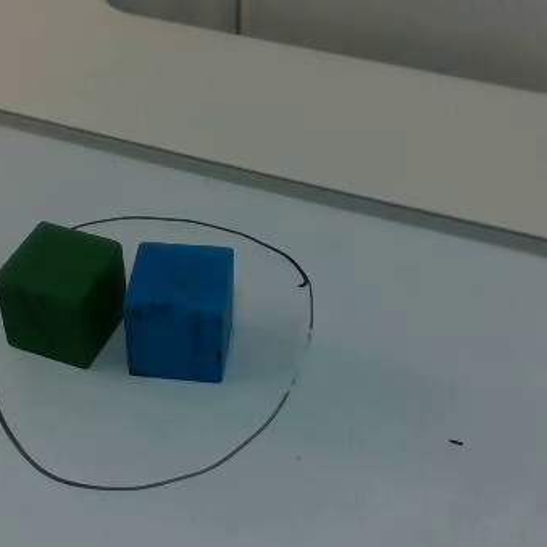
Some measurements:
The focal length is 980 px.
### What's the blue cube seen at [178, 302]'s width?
about 5.3 cm

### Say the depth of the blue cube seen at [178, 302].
about 47.2 cm

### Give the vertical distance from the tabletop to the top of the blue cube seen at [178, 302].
about 5.8 cm

